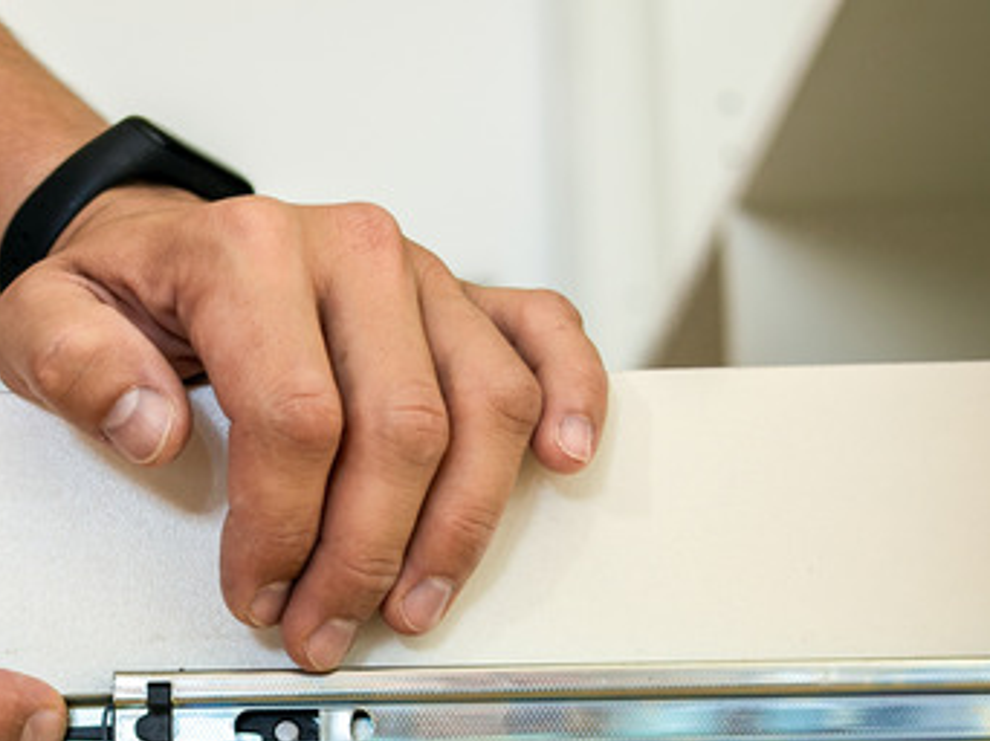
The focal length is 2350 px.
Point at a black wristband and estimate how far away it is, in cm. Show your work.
Pixel: (102, 175)
Edge pixels: (1, 235), (195, 151)
Apparent span = sqrt((195 - 1)^2 + (235 - 151)^2) = 211 px
True span: about 5.2 cm
Depth = focal length * true span / apparent span = 2350 * 5.2 / 211 = 57.9 cm
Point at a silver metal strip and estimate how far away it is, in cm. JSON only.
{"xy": [644, 719], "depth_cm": 46.3}
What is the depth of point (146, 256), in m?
0.49
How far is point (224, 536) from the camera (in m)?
0.46
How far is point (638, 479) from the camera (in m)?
0.46
